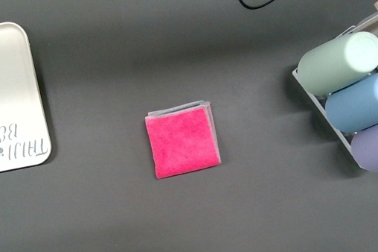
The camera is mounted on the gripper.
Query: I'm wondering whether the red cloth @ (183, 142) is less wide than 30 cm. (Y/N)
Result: Y
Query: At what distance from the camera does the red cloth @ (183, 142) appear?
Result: 52.2 cm
